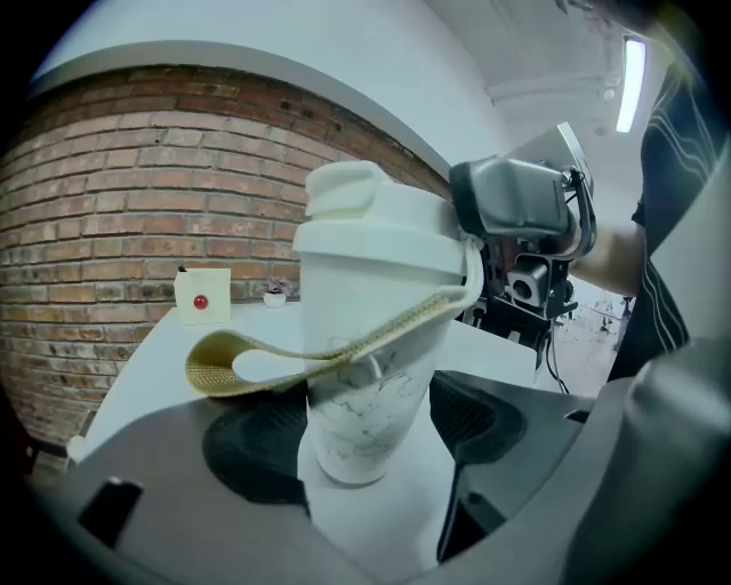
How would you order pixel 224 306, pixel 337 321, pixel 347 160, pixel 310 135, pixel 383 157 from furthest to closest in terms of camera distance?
1. pixel 383 157
2. pixel 347 160
3. pixel 310 135
4. pixel 224 306
5. pixel 337 321

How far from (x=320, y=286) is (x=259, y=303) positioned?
500 millimetres

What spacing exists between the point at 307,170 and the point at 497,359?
0.706 metres

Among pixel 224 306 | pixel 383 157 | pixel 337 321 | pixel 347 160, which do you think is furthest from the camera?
pixel 383 157

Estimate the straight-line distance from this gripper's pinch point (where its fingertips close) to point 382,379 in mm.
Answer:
56

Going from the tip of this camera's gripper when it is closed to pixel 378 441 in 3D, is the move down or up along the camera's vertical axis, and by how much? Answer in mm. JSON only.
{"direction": "down", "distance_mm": 25}

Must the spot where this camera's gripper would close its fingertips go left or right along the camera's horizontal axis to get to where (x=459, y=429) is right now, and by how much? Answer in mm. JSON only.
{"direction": "right", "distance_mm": 33}

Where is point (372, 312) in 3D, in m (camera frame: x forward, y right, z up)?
(0.051, 0.002, -0.006)

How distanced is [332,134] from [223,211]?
43.0 cm

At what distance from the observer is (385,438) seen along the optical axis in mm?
73

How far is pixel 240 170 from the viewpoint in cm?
34.3

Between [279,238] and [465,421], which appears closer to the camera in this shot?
[465,421]

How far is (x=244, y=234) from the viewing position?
0.398 m

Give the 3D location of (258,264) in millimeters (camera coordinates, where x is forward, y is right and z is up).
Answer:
(440, -305, 75)

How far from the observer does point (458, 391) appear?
0.196 ft

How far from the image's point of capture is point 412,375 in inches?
2.40

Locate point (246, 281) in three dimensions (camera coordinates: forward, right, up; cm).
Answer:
(42.7, -33.7, 2.6)

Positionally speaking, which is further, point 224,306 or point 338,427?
point 224,306

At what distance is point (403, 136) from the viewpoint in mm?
529

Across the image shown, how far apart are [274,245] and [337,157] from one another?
0.364 metres

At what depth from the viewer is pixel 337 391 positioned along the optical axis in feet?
0.206

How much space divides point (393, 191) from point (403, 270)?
0.077 ft

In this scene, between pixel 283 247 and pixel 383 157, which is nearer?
pixel 283 247

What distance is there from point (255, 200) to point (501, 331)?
4.379ft

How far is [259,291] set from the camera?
456mm

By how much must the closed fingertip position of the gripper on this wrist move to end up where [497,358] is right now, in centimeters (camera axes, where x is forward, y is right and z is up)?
(19.4, 27.2, -9.1)

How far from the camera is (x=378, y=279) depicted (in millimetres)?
48
